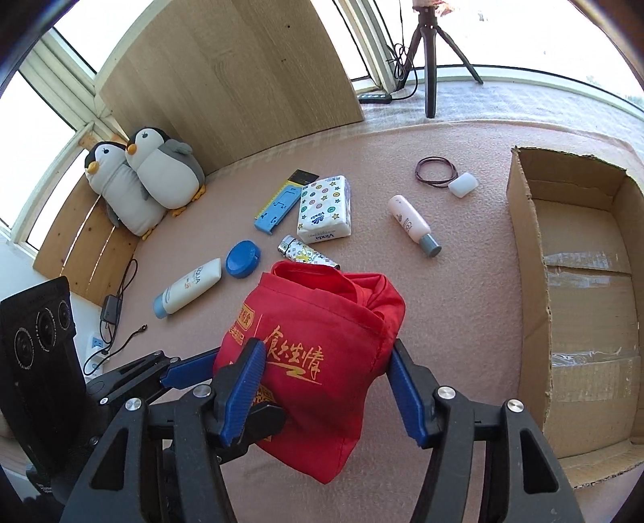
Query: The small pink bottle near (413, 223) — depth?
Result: Depth: 21.2 centimeters.
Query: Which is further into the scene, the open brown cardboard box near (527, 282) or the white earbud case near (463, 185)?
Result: That's the white earbud case.
